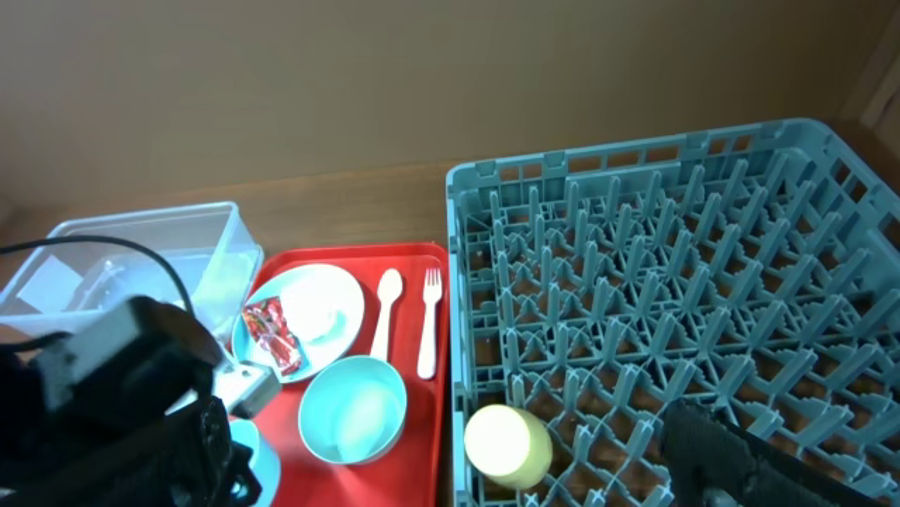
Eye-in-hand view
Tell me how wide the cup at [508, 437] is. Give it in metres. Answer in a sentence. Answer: The span of the cup at [508, 437] from edge to edge is 0.08 m.
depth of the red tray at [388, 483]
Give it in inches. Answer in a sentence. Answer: Relative to the camera, the red tray at [388, 483] sits at a depth of 19 in.
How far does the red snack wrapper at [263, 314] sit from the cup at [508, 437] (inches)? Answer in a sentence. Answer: The estimated distance from the red snack wrapper at [263, 314] to the cup at [508, 437] is 16 in.
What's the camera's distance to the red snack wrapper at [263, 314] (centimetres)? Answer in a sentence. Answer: The red snack wrapper at [263, 314] sits 63 cm from the camera.
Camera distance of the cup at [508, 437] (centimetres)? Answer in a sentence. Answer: From the viewpoint of this photo, the cup at [508, 437] is 38 cm away.
